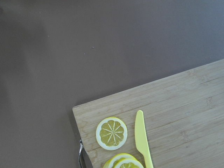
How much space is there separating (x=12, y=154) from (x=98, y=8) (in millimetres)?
331

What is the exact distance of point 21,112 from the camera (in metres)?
0.307

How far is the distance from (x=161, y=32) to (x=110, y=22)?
0.361 feet

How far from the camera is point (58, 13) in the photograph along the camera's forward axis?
0.333 metres

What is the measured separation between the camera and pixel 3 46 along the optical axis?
0.316 metres

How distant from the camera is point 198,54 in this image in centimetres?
34.9

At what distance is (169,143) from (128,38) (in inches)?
8.85

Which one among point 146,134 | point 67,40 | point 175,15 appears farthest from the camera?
point 175,15

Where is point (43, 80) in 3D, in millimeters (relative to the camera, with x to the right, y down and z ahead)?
(-134, -8, 316)

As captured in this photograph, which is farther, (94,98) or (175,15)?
(175,15)

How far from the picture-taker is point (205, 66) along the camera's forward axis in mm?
331

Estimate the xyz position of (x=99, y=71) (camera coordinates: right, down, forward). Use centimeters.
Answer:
(-2.6, -2.7, 32.7)

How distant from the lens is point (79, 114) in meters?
0.299

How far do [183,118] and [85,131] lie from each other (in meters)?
0.188

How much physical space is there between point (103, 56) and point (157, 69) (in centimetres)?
11.5

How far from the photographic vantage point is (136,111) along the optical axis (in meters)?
0.308

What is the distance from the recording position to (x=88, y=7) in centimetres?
34.0

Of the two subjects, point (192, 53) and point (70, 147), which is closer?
point (70, 147)

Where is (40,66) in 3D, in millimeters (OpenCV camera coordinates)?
(-140, -37, 319)

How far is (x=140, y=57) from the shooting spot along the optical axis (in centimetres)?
33.8

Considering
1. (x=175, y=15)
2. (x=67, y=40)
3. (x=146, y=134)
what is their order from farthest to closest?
(x=175, y=15) → (x=67, y=40) → (x=146, y=134)

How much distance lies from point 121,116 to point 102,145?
0.205 ft

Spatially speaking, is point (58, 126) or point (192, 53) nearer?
point (58, 126)
